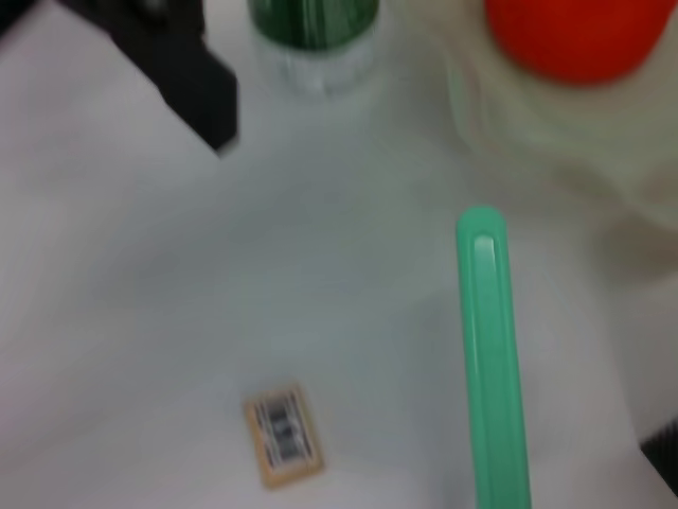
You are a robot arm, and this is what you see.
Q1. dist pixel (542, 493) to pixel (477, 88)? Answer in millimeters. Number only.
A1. 176

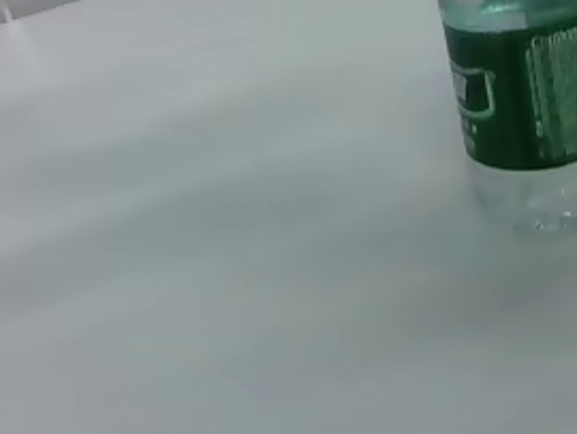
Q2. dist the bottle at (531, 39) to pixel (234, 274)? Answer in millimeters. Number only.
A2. 146

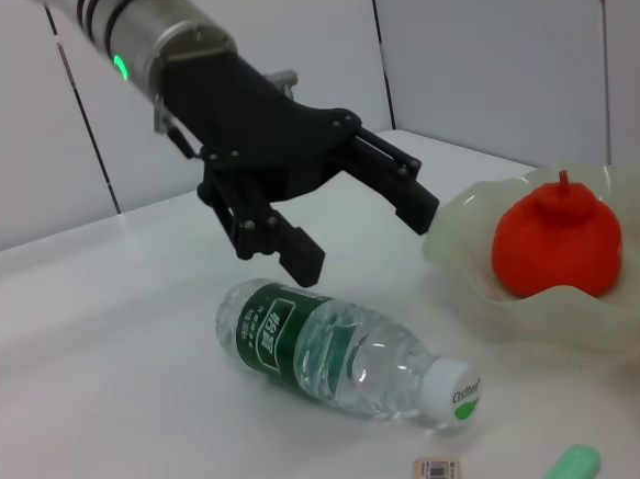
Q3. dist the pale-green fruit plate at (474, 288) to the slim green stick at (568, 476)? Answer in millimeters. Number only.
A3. 113

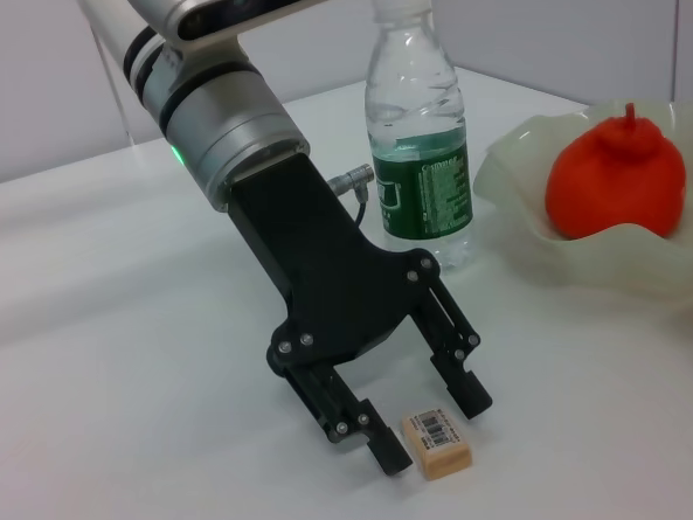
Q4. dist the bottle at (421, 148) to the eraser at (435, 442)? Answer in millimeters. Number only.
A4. 178

